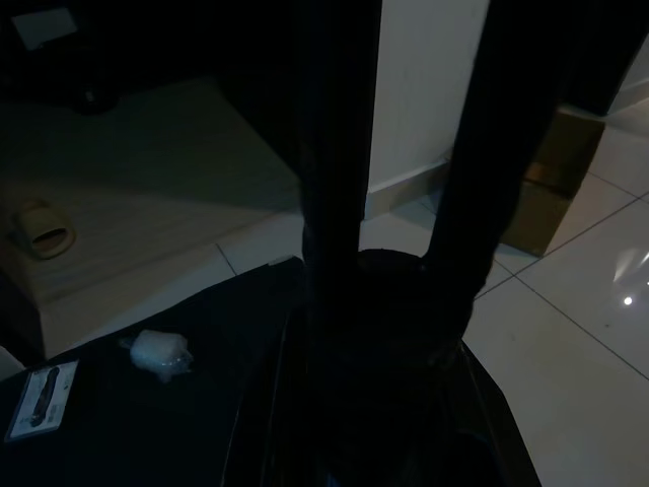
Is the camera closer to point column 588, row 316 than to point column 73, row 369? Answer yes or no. no
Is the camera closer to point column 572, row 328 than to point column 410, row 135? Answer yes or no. yes
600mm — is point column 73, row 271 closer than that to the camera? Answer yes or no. no
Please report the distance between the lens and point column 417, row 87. about 915mm
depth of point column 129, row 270 about 970mm
